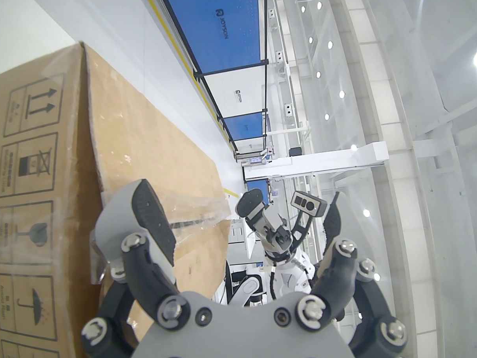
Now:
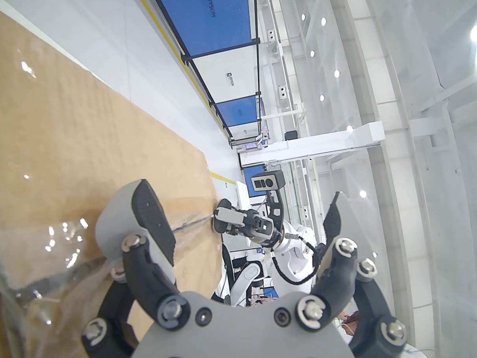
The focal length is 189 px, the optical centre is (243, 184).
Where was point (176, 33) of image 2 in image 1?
[190, 52]
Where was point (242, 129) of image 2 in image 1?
[247, 143]
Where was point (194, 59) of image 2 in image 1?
[205, 77]
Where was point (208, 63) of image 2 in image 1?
[218, 80]
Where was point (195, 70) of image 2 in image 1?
[206, 87]
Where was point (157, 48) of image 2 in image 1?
[171, 65]
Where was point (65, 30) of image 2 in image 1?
[90, 44]
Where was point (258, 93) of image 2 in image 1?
[265, 110]
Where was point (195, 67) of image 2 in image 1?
[206, 84]
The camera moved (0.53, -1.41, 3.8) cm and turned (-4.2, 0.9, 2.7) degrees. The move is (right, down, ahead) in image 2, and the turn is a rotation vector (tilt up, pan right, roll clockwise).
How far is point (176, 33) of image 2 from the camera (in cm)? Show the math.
Match in image 1: (190, 52)
Lens distortion: too large to triangulate
Depth by eye ≈ 229.9 cm
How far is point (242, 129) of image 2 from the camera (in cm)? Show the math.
Match in image 1: (247, 143)
Lens distortion: small
Corrected for the turn = (247, 143) rotated by (4.2, -0.9, -2.7) degrees = (242, 128)
Shift in y = 128 - 129 = -1 px, too small to triangulate
Depth by eye ≈ 592.7 cm
